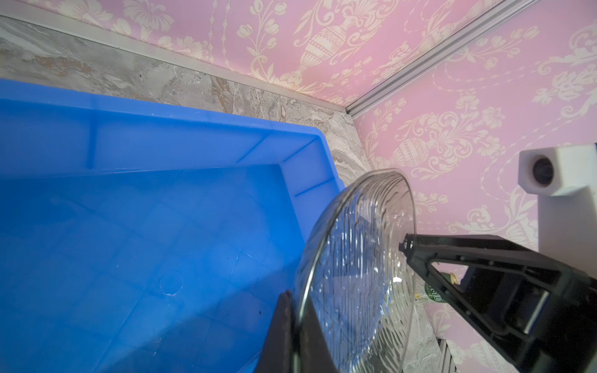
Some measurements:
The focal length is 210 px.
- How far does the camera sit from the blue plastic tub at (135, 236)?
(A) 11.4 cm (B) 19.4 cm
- B
